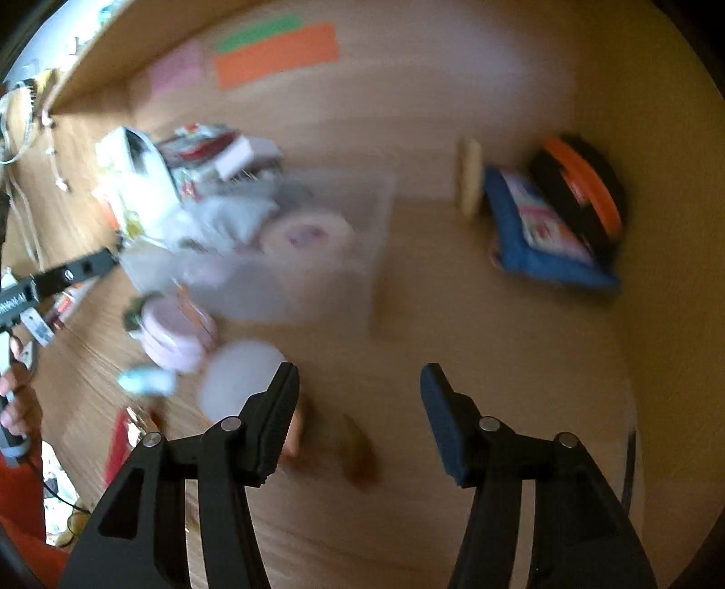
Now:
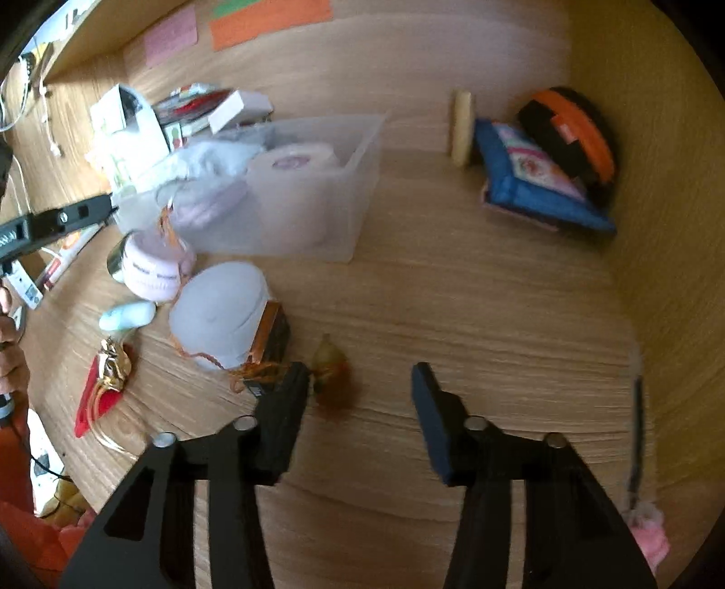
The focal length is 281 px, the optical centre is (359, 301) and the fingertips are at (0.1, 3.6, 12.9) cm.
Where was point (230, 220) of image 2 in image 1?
[246, 284]
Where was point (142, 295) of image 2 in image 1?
[165, 367]
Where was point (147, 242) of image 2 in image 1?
[166, 315]
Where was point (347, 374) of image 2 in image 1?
[368, 451]
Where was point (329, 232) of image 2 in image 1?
[347, 309]
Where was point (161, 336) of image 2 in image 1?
[187, 404]
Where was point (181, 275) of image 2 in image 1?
[203, 350]
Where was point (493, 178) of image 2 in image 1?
[504, 241]
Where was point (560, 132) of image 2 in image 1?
[570, 188]
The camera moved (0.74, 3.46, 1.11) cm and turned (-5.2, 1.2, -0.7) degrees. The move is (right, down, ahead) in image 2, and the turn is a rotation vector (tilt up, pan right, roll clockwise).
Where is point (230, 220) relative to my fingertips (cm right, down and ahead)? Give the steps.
Same point in image 1: (246, 284)
Lens distortion: too large to triangulate
Depth by eye ≈ 18.8 cm
Right of the camera ≈ -9.7 cm
Down from the camera ≈ -6.1 cm
Offset = (right, down, depth) - fingertips = (-9.7, -6.1, 18.8) - (0.1, 3.6, 12.9) = (-9.8, -9.7, 5.9) cm
Between the fingers? no
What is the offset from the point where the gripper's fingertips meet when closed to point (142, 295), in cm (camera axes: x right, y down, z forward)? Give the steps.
Same point in image 1: (165, 367)
Lens distortion: too large to triangulate
Depth by eye ≈ 15.7 cm
Right of the camera ≈ -15.6 cm
Down from the camera ≈ -0.4 cm
Offset = (right, down, depth) - fingertips = (-15.6, -0.4, 15.7) - (0.1, 3.6, 12.9) = (-15.7, -4.0, 2.8) cm
Between the fingers? no
